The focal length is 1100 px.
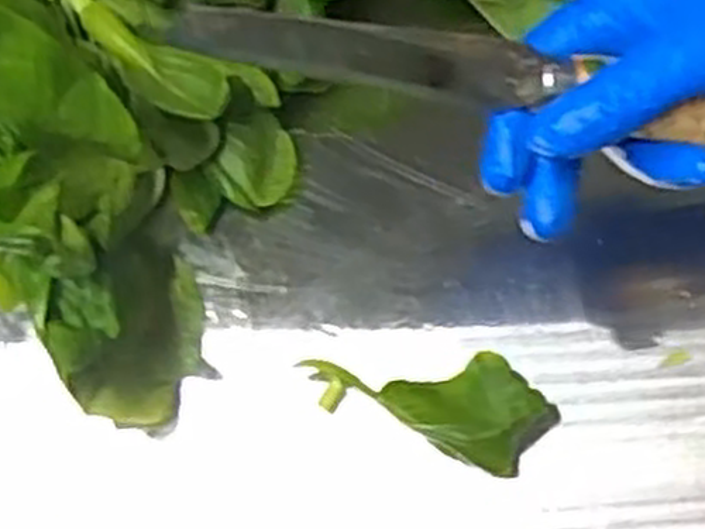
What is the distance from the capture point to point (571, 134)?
32.1cm

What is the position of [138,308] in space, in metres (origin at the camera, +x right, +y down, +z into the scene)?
(-0.082, 0.017, 0.430)

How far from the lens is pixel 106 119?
37.1 centimetres

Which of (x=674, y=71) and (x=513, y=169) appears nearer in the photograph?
(x=674, y=71)

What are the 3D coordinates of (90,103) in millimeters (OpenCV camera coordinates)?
(-85, -52, 367)

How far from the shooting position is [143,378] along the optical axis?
1.392 ft

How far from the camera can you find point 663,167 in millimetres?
340

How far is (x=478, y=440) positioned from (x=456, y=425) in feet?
0.033

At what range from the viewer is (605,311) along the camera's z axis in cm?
53.4

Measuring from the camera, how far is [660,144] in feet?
1.110

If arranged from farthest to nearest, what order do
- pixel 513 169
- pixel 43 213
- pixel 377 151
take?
pixel 377 151, pixel 43 213, pixel 513 169

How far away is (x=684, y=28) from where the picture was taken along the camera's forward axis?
0.307 meters

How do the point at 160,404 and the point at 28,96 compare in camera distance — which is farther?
the point at 160,404

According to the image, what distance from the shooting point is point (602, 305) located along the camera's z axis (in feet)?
1.747

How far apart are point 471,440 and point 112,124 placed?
16.8 cm

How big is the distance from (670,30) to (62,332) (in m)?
0.223

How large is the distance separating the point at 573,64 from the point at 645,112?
3.1 centimetres

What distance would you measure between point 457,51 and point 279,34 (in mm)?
53

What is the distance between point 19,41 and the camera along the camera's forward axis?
13.68 inches

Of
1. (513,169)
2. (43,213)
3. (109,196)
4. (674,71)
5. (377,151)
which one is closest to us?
(674,71)

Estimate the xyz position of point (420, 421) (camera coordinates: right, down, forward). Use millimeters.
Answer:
(25, 58, 404)

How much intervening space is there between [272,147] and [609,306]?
0.633 ft

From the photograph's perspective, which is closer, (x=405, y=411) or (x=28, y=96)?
(x=28, y=96)
